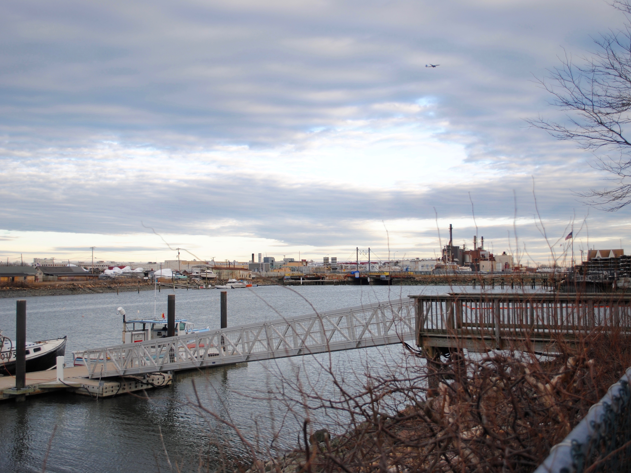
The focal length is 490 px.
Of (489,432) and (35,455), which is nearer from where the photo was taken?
(489,432)

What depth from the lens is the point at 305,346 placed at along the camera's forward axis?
4.38 metres

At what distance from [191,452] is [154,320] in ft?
38.0

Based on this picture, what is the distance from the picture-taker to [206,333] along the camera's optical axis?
17395 mm

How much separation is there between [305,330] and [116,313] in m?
54.6

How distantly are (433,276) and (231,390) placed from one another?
24.4 feet

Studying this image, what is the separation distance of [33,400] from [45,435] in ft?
13.6

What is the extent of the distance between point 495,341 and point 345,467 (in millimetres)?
4999

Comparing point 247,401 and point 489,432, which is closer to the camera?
point 489,432

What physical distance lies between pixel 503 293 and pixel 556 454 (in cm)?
1014

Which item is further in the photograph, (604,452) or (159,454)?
(159,454)

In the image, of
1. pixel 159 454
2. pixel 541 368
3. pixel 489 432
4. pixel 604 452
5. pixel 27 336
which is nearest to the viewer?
pixel 604 452

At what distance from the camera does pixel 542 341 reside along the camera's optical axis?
429 inches

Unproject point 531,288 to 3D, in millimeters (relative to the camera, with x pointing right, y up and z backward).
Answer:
(8739, -2113, -19603)

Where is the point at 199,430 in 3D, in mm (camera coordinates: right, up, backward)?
(-3977, -6640, -16818)

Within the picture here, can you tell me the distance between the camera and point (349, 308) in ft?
47.3

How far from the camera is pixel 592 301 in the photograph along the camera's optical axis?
8.62m

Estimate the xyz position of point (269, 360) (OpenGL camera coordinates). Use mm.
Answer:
(-1934, -5190, -20518)

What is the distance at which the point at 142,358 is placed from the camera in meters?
19.6

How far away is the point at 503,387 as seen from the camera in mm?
3466

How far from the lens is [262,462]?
306 centimetres

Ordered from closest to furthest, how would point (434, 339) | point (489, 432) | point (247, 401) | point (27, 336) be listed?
point (489, 432) < point (434, 339) < point (247, 401) < point (27, 336)

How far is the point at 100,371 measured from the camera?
2092 cm
